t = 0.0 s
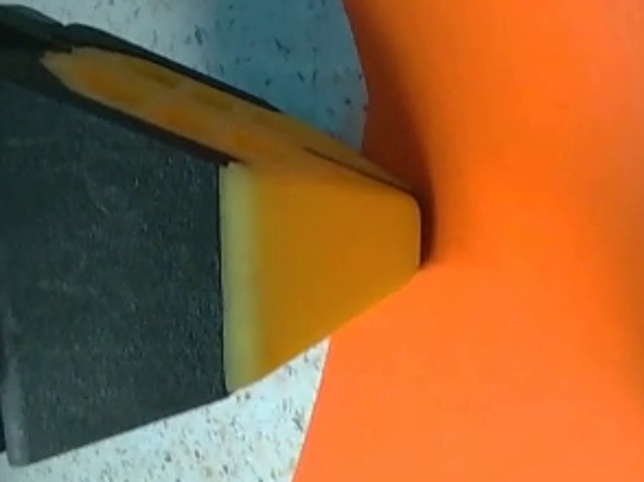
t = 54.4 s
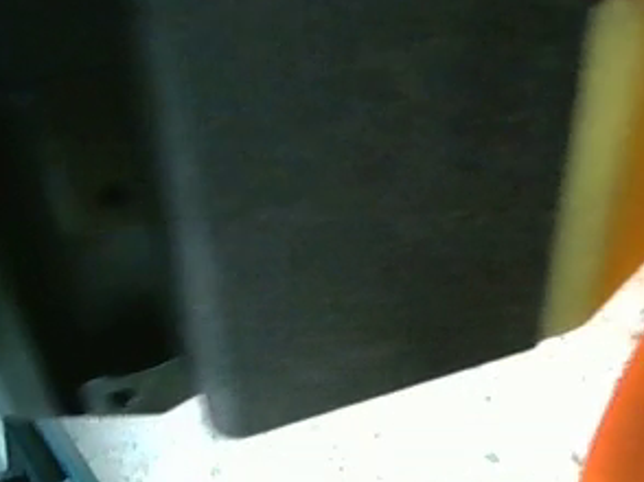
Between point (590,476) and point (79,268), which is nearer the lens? point (79,268)
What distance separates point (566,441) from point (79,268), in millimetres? around 81 mm
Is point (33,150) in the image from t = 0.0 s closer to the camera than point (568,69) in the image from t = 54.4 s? no
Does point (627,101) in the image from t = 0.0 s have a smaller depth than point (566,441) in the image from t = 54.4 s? yes
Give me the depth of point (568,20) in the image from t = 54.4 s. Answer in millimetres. around 58 mm
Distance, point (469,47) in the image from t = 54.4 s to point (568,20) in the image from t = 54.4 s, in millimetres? around 7 mm
